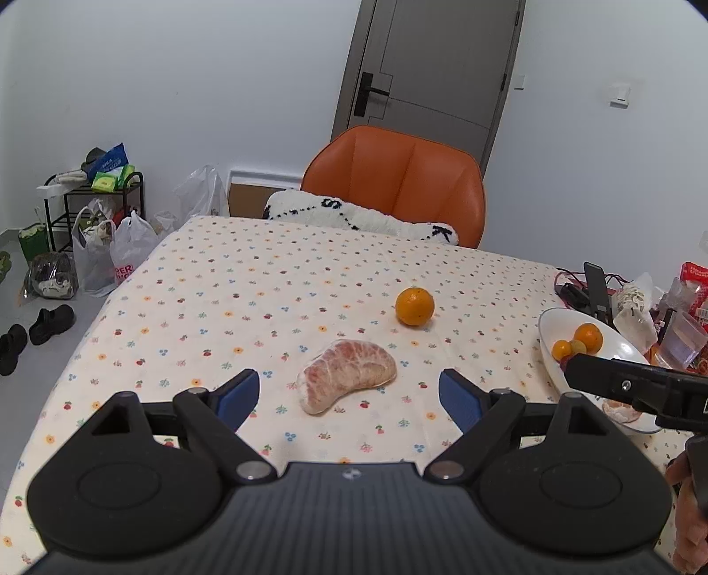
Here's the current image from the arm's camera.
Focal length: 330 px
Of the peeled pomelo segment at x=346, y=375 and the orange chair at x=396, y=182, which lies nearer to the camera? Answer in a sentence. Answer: The peeled pomelo segment is nearer.
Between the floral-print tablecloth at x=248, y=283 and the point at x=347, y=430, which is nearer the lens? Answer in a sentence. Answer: The point at x=347, y=430 is nearer the lens.
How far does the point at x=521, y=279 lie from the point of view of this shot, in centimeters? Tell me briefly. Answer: Roughly 50.9 centimeters.
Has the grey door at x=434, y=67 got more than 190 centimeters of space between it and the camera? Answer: No
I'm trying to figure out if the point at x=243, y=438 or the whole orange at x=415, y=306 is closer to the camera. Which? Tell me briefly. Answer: the point at x=243, y=438
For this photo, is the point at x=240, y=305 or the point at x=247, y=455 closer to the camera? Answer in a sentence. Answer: Pretty sure it's the point at x=247, y=455.
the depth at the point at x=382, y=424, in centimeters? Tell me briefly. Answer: 22.2 centimeters or so.
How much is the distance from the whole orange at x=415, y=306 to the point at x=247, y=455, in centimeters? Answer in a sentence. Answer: My estimate is 26.7 centimeters.
